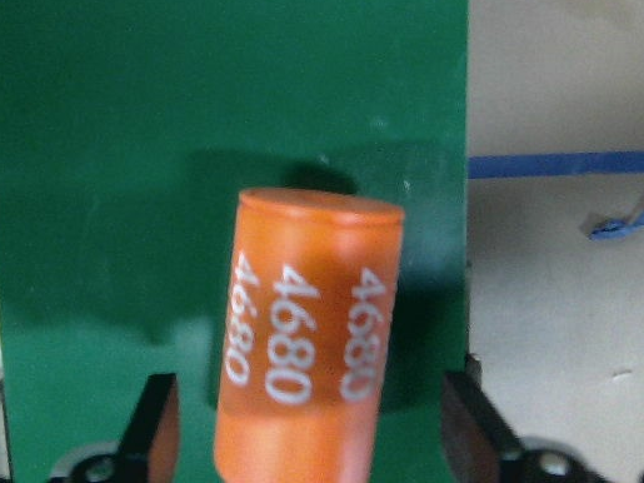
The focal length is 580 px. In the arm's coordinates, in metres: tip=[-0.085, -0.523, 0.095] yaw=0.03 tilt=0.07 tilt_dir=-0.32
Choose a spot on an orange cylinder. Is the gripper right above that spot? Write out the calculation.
Orange cylinder: at (313, 254)
Going straight down, the gripper lands at: (313, 392)
Gap right in the image ~ -0.002 m
Gap up in the image ~ 0.042 m
Image right, in the arm's axes = (cos(yaw), sin(yaw)) = (cos(0.03), sin(0.03)) = (1.000, 0.030)
Image up, in the arm's axes = (-sin(yaw), cos(yaw)) = (-0.030, 1.000)
Move = gap right * image right + gap up * image up = -0.002 * (1.000, 0.030) + 0.042 * (-0.030, 1.000) = (-0.003, 0.042) m
Target = tip + move = (-0.085, -0.523) + (-0.003, 0.042) = (-0.088, -0.481) m
Length of the move = sqrt((-0.003)**2 + 0.042**2) = 0.042 m
Lined up (within 0.02 m)? 0.042 >= 0.02, so no
